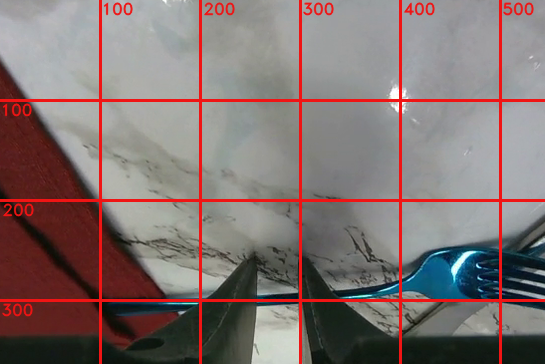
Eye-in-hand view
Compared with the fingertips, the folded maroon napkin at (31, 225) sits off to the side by 0.091 m left.
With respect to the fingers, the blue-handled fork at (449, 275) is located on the right.
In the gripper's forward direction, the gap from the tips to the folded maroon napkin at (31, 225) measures 0.010 m.
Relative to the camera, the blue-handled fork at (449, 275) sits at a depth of 0.141 m.
